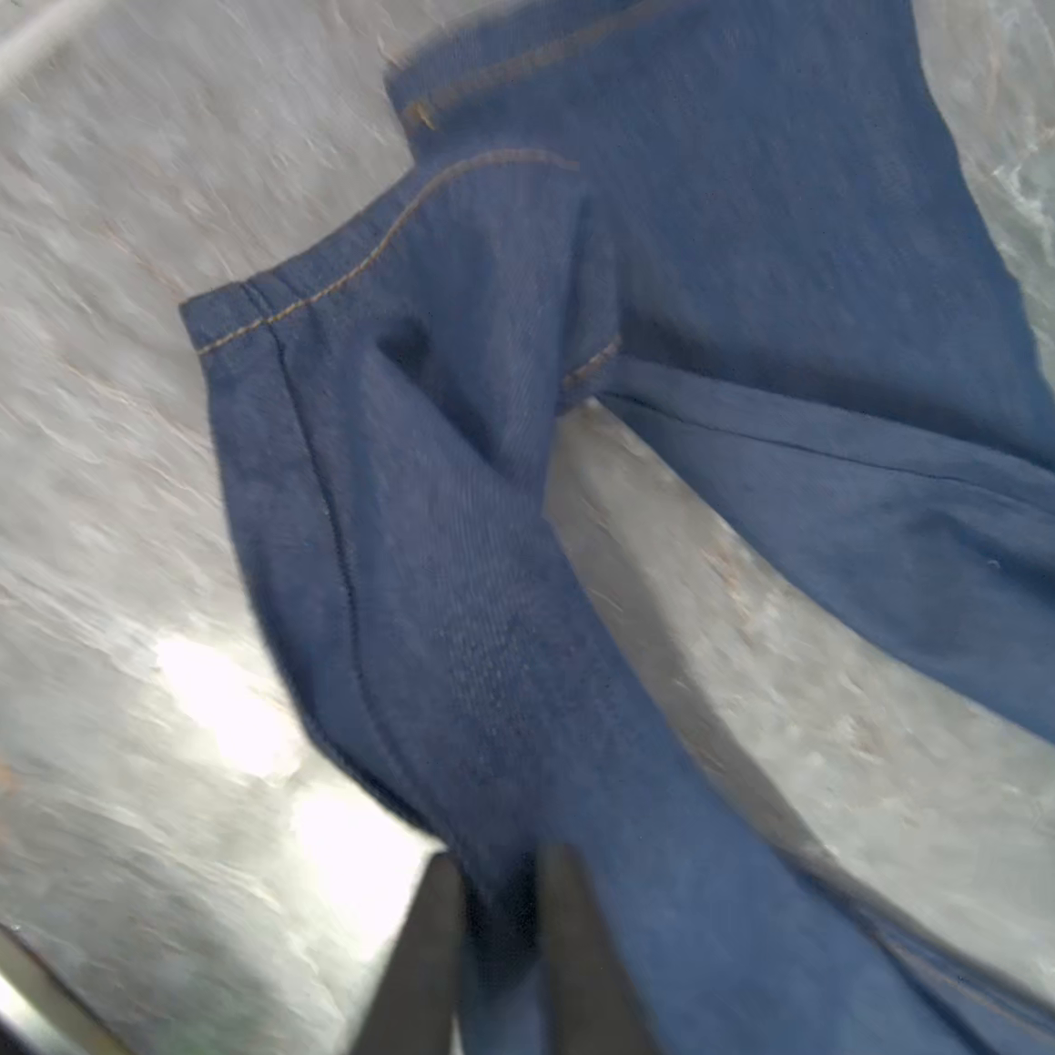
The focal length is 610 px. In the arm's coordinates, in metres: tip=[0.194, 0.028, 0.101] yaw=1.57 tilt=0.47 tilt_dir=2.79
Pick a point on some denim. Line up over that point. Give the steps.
Denim: at (680, 229)
Spot straight below the gripper: (422, 706)
Gap right in the image ≈ 0.082 m
Gap up in the image ≈ 0.140 m
Image right, in the arm's axes = (cos(yaw), sin(yaw)) = (cos(1.57), sin(1.57)) = (0.001, 1.000)
Image up, in the arm's axes = (-sin(yaw), cos(yaw)) = (-1.000, 0.001)
Move = gap right * image right + gap up * image up = 0.082 * (0.001, 1.000) + 0.140 * (-1.000, 0.001) = (-0.140, 0.082) m
Target = tip + move = (0.194, 0.028) + (-0.140, 0.082) = (0.054, 0.110) m
Distance to move = sqrt((-0.140)^2 + 0.082^2) = 0.162 m
Lined up before the move (within 0.02 m)? 0.162 >= 0.02, so no
